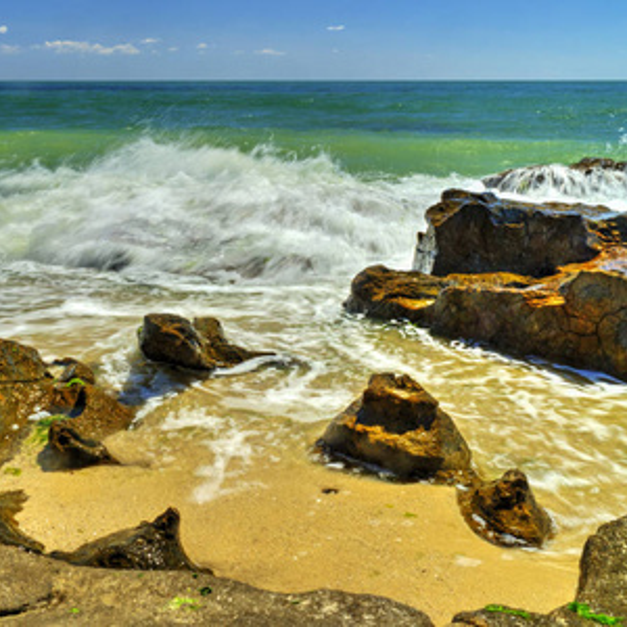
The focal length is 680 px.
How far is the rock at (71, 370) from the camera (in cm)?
520.7
